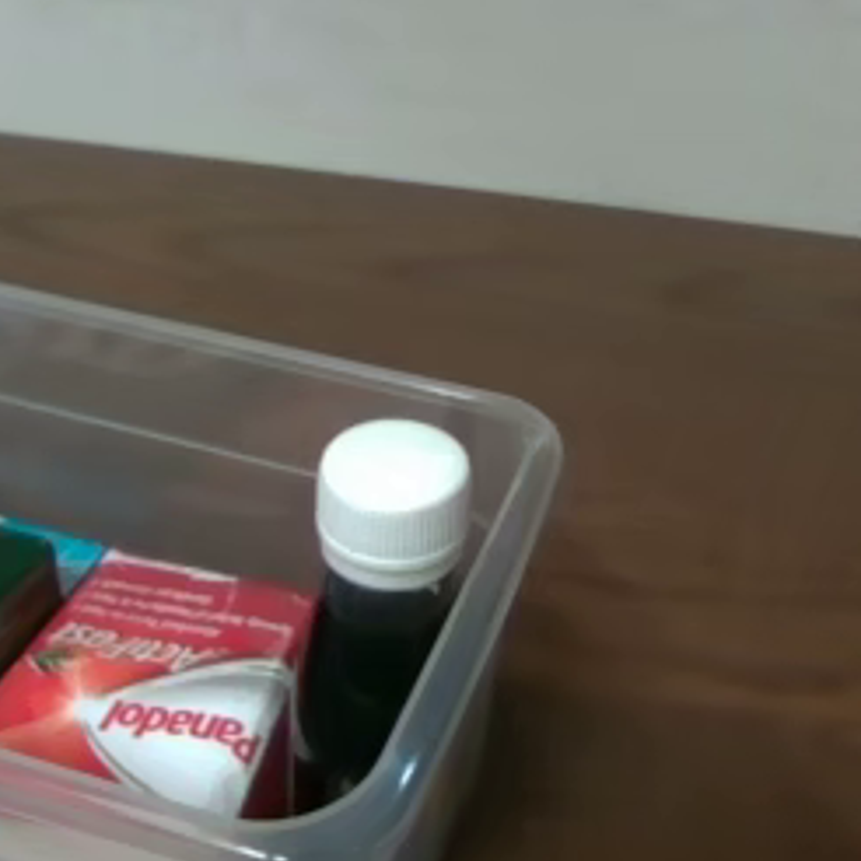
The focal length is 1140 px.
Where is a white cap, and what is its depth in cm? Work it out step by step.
Pixel: (393, 463)
Edge pixels: (392, 421), (392, 589)
Size in the image = 589 - 421 = 168 px
Real size ≈ 3.3 cm
Distance from the camera = focal length * real size / size in the image = 1140 * 3.3 / 168 = 22.4 cm
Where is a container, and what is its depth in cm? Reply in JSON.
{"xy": [113, 425], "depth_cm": 30.9}
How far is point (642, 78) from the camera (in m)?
0.562
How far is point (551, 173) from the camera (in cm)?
59.5
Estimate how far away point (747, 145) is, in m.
0.572
